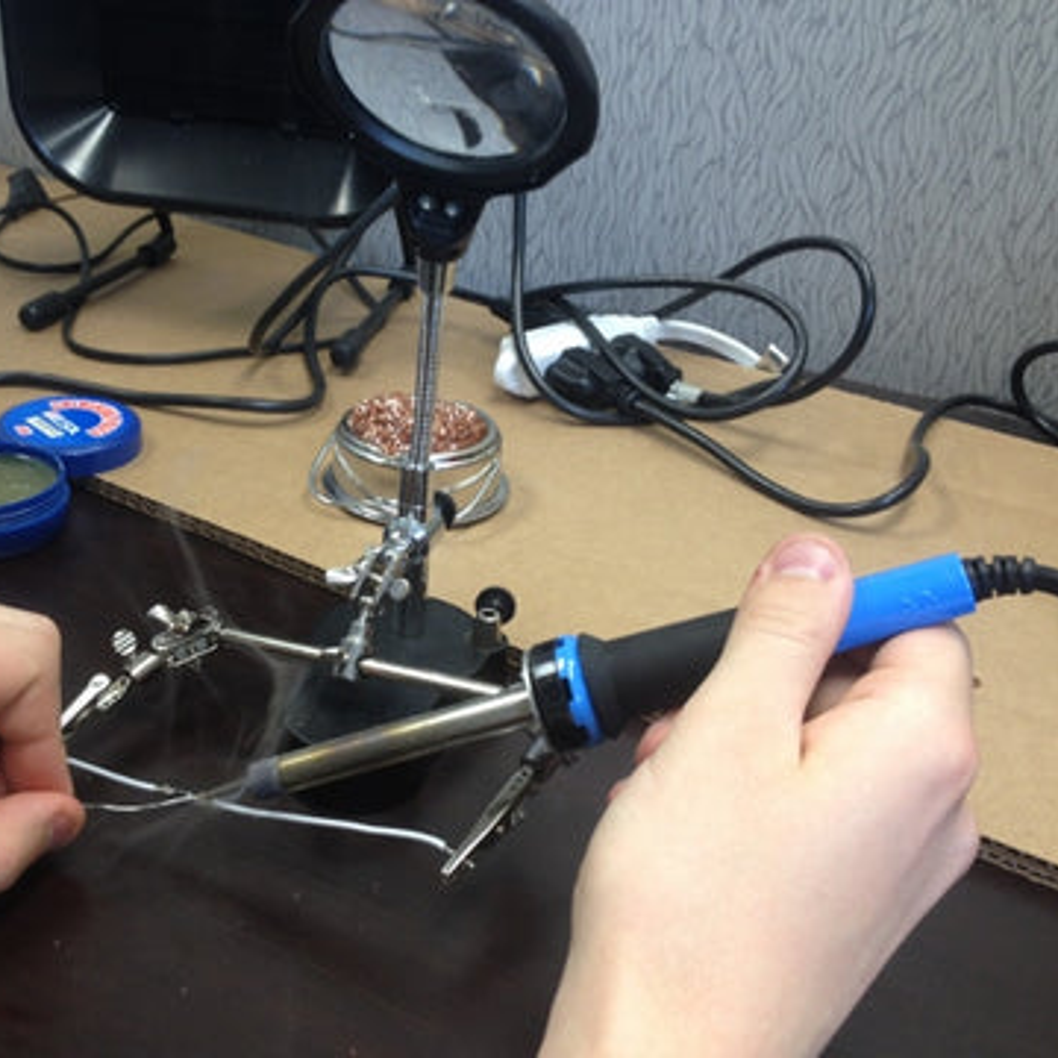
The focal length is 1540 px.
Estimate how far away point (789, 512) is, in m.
0.64
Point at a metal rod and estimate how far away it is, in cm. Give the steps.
Position in the image: (389, 745)
Endpoints: (233, 786), (530, 703)
Apparent size = √((530 − 233)² + (786 − 703)²) = 308 px
Real size ≈ 8.6 cm
Distance = focal length × real size / apparent size = 1540 × 8.6 / 308 = 43.0 cm
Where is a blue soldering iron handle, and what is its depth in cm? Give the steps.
Position in the image: (695, 645)
Endpoints: (536, 703), (971, 586)
Apparent size = √((971 − 536)² + (703 − 586)²) = 450 px
Real size ≈ 12.2 cm
Distance = focal length × real size / apparent size = 1540 × 12.2 / 450 = 41.8 cm
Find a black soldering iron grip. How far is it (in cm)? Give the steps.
Position in the image: (650, 668)
Endpoints: (592, 697), (733, 621)
Apparent size = √((733 − 592)² + (697 − 621)²) = 160 px
Real size ≈ 4.3 cm
Distance = focal length × real size / apparent size = 1540 × 4.3 / 160 = 41.4 cm
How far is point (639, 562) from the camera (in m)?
0.59
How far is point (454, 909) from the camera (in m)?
0.44
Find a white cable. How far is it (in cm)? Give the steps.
Position in the image: (248, 809)
Endpoints: (69, 765), (454, 850)
Apparent size = √((454 − 69)² + (850 − 765)²) = 394 px
Real size ≈ 12.2 cm
Distance = focal length × real size / apparent size = 1540 × 12.2 / 394 = 47.7 cm
